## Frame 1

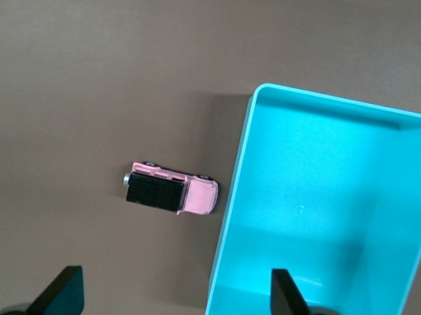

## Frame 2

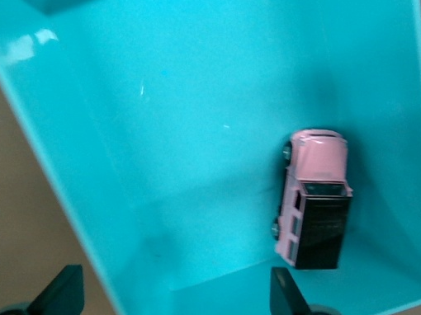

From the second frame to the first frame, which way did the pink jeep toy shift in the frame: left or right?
left

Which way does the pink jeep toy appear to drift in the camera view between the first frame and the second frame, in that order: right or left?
right

